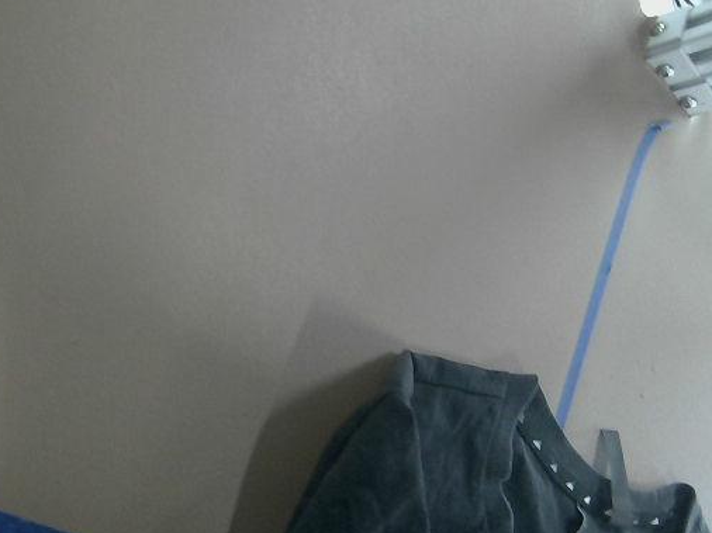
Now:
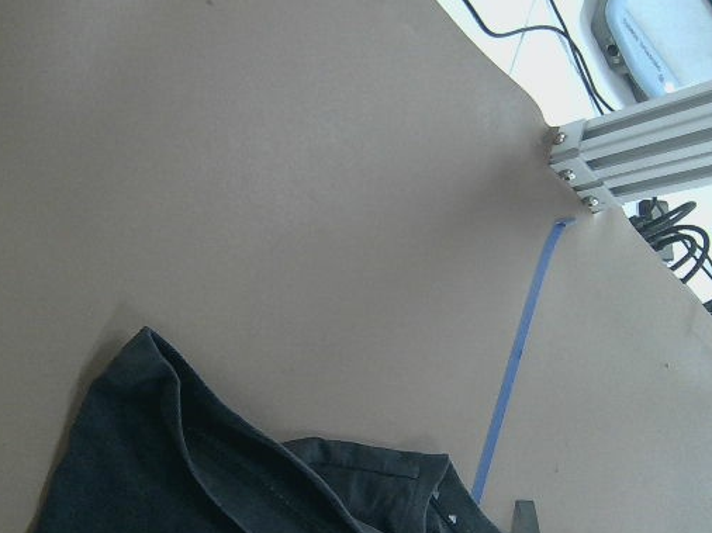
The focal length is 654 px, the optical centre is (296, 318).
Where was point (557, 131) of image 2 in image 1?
[656, 20]
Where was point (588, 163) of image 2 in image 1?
[691, 57]
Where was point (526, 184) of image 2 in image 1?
[621, 81]
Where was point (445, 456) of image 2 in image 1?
[534, 377]
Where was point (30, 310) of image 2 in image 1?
[92, 191]
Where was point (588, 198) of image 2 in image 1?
[686, 99]
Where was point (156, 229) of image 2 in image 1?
[228, 106]
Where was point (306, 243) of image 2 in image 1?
[388, 133]
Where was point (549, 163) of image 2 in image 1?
[645, 58]
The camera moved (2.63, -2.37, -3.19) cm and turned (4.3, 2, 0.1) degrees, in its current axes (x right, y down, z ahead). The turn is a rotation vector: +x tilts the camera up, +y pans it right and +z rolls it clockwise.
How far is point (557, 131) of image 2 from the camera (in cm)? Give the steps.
Same point in image 1: (656, 20)
Lens distortion: small
Corrected for the turn = (656, 20) rotated by (-4.3, -2, -0.1) degrees = (616, 82)
Parallax in x = 616 - 557 = 59 px
Pixels from centre = 616 - 296 = 320 px
Depth = (focal length · move right - pixels from centre · move ahead) / parallax = (654 · 2.63 - 320 · (-3.19)) / 59 = (1720.02 - (-1020.8)) / 59 = 2740.82 / 59 = 46.5 cm
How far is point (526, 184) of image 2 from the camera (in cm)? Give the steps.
Same point in image 1: (621, 81)
Lens distortion: small
Corrected for the turn = (621, 81) rotated by (-4.3, -2, -0.1) degrees = (585, 138)
Parallax in x = 585 - 526 = 59 px
Pixels from centre = 585 - 296 = 289 px
Depth = (focal length · move right - pixels from centre · move ahead) / parallax = (654 · 2.63 - 289 · (-3.19)) / 59 = (1720.02 - (-921.91)) / 59 = 2641.93 / 59 = 44.8 cm
